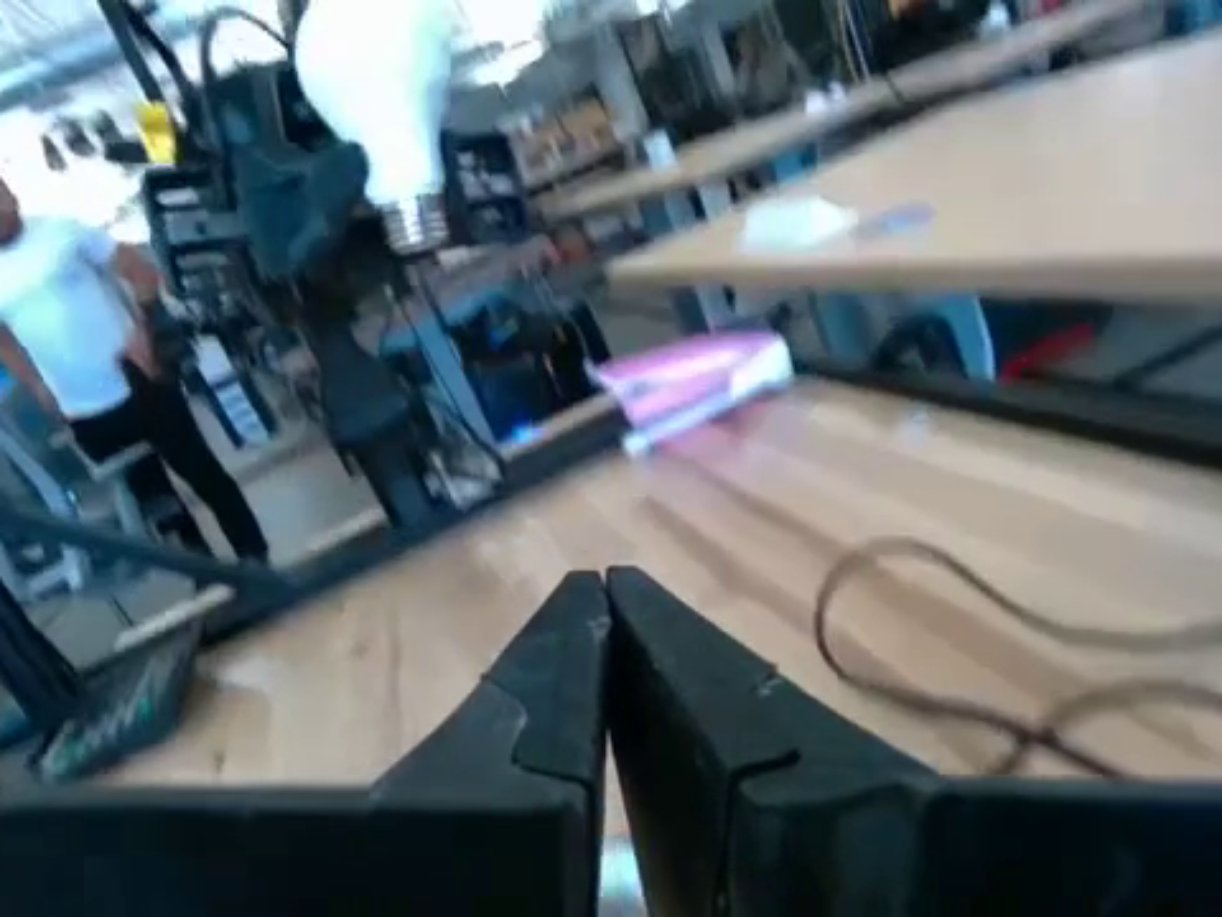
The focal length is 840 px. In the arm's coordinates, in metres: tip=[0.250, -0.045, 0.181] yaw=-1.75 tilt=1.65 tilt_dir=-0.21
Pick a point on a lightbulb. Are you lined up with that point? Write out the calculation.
Lightbulb: at (370, 42)
Where the gripper would land if it went straight down: below the picture
Gap right in the picture ≈ -0.030 m
Gap up in the picture ≈ 0.332 m
Picture right, in the arm's axes = (cos(yaw), sin(yaw)) = (cos(-1.75), sin(-1.75)) = (-0.178, -0.984)
Picture up, in the arm's axes = (-sin(yaw), cos(yaw)) = (0.984, -0.178)
Move = gap right × picture right + gap up × picture up = -0.030 × (-0.178, -0.984) + 0.332 × (0.984, -0.178) = (0.332, -0.030) m
Target = tip + move = (0.250, -0.045) + (0.332, -0.030) = (0.582, -0.075) m
Length of the move = √(0.332² + (-0.030)²) = 0.333 m
Lined up (within 0.02 m)? 0.333 ≥ 0.02, so no
